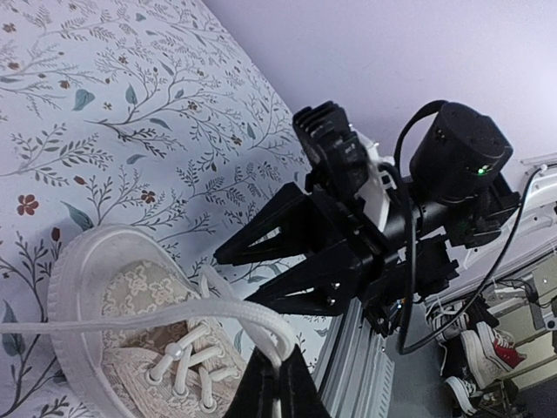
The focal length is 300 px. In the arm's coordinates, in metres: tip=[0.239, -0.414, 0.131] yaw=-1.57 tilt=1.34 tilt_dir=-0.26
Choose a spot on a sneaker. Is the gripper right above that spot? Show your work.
Sneaker: at (180, 369)
Spot straight below the gripper: (177, 373)
Gap right in the picture ≈ 0.001 m
Gap up in the picture ≈ 0.003 m
Picture right, in the arm's axes = (cos(yaw), sin(yaw)) = (cos(-1.57), sin(-1.57)) = (0.001, -1.000)
Picture up, in the arm's axes = (-sin(yaw), cos(yaw)) = (1.000, 0.001)
Move = gap right × picture right + gap up × picture up = 0.001 × (0.001, -1.000) + 0.003 × (1.000, 0.001) = (0.003, -0.001) m
Goal = tip + move = (0.239, -0.414) + (0.003, -0.001) = (0.242, -0.415) m
Length of the move = √(0.003² + (-0.001)²) = 0.003 m
Lined up (within 0.02 m)? 0.003 < 0.02, so yes
